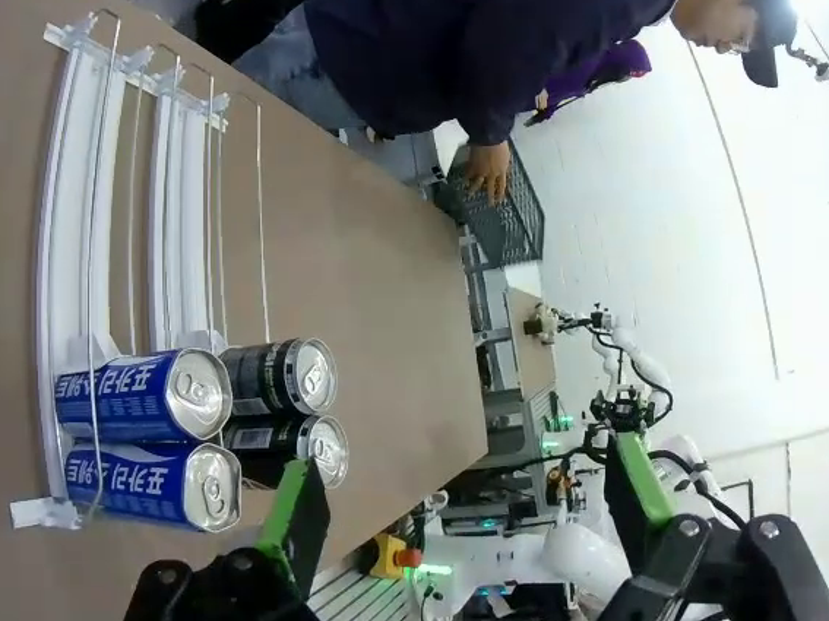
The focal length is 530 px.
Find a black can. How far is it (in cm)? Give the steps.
Pixel: (281, 377)
Opposite edges: (276, 344), (285, 414)
Apparent size = √((285 - 276)² + (414 - 344)²) = 71 px
Real size ≈ 5.0 cm
Depth = focal length · real size / apparent size = 530 · 5.0 / 71 = 37.3 cm
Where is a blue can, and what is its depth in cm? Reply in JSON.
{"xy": [170, 484], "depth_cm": 24.3}
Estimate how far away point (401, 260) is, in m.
0.961
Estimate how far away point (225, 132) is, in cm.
52.6
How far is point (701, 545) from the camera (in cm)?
8.8
